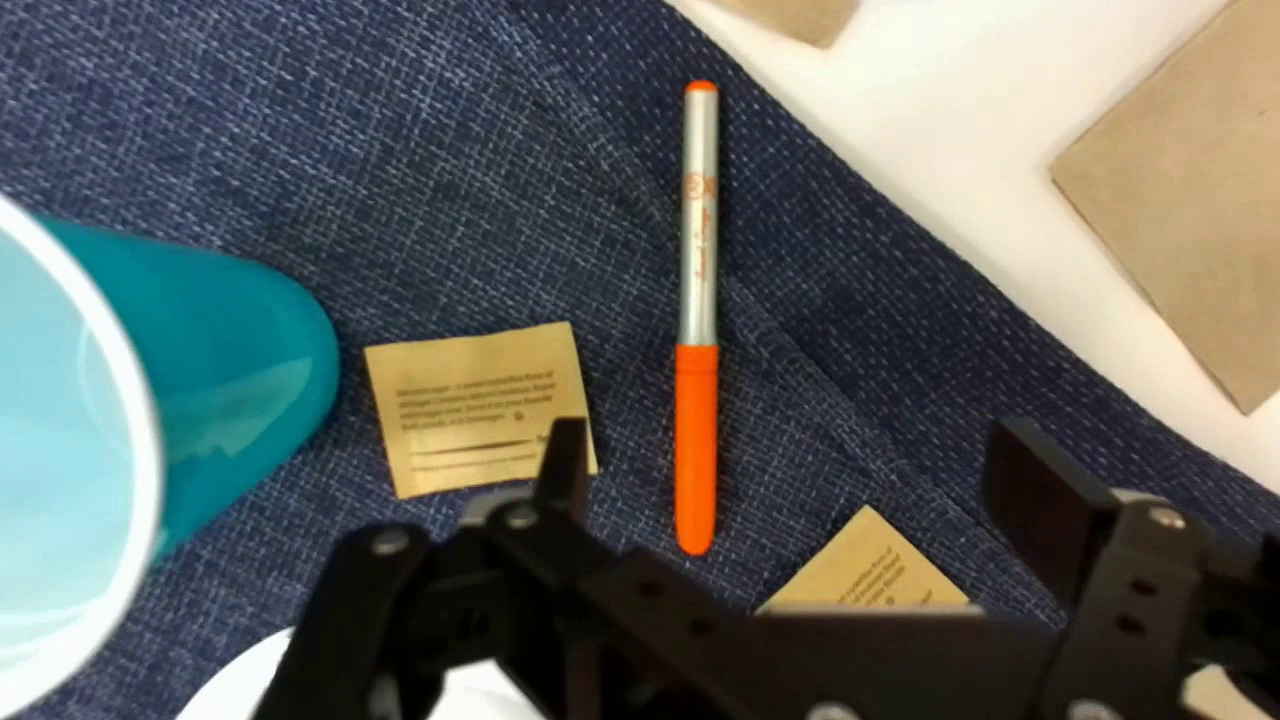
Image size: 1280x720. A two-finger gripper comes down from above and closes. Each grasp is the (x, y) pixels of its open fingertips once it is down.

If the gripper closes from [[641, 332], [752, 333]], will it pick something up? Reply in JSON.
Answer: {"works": true}

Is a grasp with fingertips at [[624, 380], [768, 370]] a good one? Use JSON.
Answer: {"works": true}

